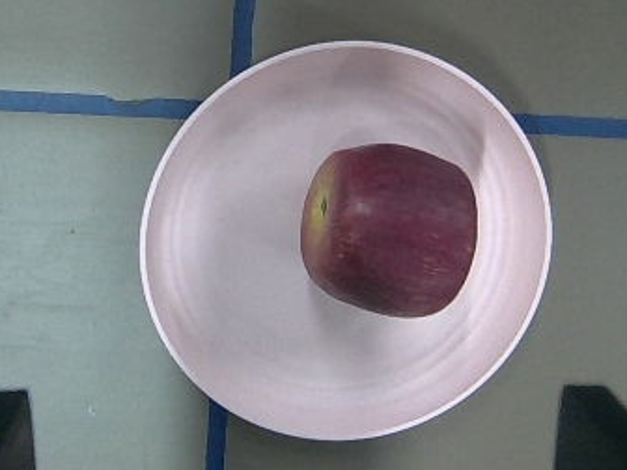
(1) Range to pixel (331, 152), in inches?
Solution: Seen from the camera, pixel (331, 152) lies at a depth of 16.8 inches.
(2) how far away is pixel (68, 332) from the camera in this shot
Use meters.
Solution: In camera coordinates, pixel (68, 332) has a depth of 0.441 meters.
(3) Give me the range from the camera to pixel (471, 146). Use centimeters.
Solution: Relative to the camera, pixel (471, 146) sits at a depth of 42.7 centimeters.
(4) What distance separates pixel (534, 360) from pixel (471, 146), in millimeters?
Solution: The straight-line distance between pixel (534, 360) and pixel (471, 146) is 127 millimeters.
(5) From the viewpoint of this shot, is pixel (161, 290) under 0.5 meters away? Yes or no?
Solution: Yes.
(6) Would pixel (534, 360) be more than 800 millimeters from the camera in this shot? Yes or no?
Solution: No.
